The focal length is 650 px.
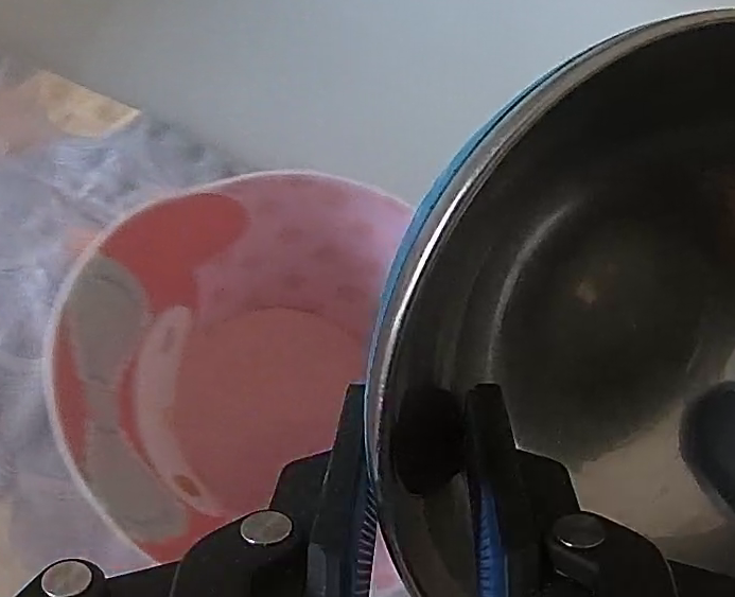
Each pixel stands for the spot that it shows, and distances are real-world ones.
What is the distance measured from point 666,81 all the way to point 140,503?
0.158 metres

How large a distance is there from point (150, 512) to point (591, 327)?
4.77 inches

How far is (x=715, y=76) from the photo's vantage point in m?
0.098

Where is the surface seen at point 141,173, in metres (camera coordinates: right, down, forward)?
(-0.097, -0.051, 0.263)

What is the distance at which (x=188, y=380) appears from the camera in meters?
0.232

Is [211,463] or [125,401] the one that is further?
[211,463]

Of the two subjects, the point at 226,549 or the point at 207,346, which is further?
the point at 207,346

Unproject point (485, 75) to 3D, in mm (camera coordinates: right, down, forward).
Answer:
(65, -123, 343)

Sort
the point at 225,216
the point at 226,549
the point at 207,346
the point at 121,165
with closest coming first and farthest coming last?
1. the point at 226,549
2. the point at 225,216
3. the point at 207,346
4. the point at 121,165

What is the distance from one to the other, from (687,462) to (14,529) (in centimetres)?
21.3

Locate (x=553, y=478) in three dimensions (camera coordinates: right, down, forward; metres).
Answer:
(0.026, 0.027, 0.090)

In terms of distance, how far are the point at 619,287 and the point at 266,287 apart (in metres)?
0.141

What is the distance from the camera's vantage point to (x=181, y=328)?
0.226 m

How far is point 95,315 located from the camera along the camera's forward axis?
0.174 meters

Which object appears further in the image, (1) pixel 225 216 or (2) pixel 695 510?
(1) pixel 225 216

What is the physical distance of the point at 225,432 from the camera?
0.232m

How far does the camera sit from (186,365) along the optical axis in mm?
233

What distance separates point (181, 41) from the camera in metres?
0.295

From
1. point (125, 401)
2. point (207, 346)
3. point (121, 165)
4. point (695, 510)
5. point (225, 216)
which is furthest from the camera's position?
point (121, 165)

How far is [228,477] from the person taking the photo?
225mm

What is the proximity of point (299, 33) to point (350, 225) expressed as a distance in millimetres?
147

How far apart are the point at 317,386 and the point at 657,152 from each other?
0.538 ft

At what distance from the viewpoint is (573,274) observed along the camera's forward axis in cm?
13.0
